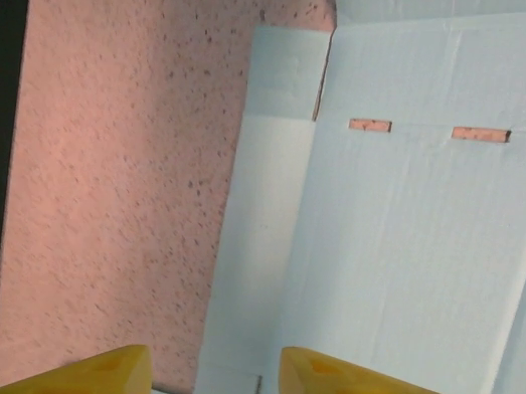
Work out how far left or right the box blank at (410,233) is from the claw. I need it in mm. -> Best guess: 89 mm to the right.
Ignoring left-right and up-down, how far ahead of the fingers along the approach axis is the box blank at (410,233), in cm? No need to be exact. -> Approx. 9 cm.
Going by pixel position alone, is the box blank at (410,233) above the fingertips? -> Yes.
